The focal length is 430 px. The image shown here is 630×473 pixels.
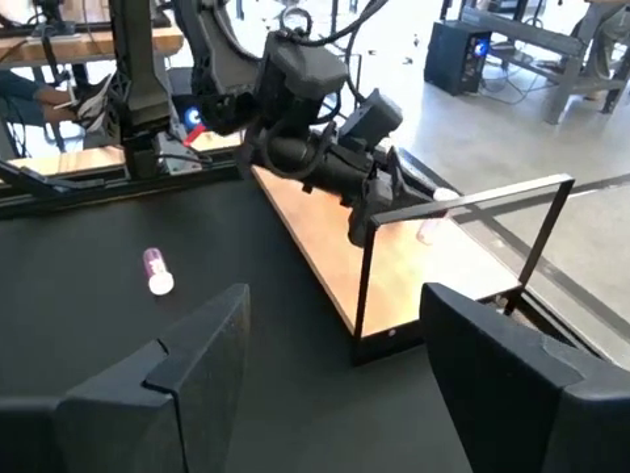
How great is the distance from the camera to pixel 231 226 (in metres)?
0.598

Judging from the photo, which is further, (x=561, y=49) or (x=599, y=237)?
(x=561, y=49)

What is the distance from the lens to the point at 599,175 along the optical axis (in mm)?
2487

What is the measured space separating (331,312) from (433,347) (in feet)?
1.259

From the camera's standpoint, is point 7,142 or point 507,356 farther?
point 7,142

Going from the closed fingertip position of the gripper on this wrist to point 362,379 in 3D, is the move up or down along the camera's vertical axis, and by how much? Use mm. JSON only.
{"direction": "down", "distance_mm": 118}

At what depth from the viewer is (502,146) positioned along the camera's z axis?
9.083 feet

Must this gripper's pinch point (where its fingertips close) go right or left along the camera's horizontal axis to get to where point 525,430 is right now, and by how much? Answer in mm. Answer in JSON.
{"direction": "right", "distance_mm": 25}

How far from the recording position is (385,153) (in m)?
0.439

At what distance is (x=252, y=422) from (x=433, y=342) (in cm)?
31.6

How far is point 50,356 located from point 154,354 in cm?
43.0

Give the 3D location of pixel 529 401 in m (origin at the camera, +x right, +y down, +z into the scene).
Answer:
(0.032, 0.025, 0.066)

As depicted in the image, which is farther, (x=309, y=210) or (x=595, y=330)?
(x=595, y=330)

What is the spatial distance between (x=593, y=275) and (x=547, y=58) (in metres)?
2.220

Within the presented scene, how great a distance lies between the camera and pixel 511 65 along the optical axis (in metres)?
3.605

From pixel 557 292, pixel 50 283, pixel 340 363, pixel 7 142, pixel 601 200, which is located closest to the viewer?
pixel 340 363

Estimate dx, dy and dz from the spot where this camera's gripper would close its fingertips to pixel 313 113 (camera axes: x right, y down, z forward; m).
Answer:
(-0.010, -0.127, 0.272)

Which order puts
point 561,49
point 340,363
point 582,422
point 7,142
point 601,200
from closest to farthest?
point 582,422, point 340,363, point 7,142, point 601,200, point 561,49

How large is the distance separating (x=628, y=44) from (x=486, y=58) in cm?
90.9

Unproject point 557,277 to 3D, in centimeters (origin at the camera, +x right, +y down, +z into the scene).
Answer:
(100.1, 17.1, 179.2)

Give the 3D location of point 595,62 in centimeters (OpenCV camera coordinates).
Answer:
(193.9, -120.5, 298.1)

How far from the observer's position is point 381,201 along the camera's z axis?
0.354 metres

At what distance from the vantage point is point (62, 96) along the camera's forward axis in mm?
2035

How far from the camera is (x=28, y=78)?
1839 mm

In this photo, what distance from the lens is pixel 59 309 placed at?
46.4cm

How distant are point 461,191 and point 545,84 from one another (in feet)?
6.404

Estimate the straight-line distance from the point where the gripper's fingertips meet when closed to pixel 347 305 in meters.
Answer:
0.326
